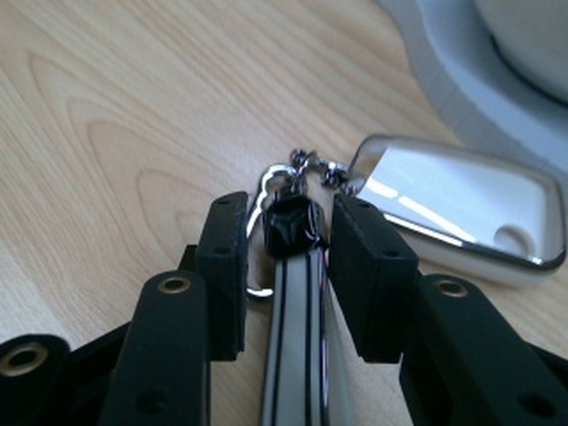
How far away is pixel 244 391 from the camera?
0.103 metres

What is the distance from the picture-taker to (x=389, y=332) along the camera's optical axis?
0.258 feet

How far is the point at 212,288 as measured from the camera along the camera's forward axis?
2.96 inches

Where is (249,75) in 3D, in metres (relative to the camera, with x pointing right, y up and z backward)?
(-0.014, 0.056, -0.155)

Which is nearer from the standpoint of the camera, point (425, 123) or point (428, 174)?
point (428, 174)

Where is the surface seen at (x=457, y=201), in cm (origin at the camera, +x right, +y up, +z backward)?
(5.4, 0.4, -12.4)

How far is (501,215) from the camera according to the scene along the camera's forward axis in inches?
4.80

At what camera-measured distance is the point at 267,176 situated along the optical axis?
0.121 m

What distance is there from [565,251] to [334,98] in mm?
92

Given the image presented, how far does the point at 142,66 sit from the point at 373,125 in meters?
0.095

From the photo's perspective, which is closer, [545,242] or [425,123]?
[545,242]

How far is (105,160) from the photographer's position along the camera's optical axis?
0.130 meters

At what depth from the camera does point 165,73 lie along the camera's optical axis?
0.151 metres

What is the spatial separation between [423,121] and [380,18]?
0.202ft

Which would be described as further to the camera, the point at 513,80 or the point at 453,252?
the point at 513,80

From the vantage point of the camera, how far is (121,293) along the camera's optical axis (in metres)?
0.110

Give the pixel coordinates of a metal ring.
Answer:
[268, 181]

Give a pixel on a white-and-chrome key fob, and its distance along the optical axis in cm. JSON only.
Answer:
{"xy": [458, 208], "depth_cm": 12.3}

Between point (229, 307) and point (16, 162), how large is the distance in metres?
0.101

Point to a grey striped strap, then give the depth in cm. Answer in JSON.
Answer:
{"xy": [295, 347], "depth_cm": 8.3}
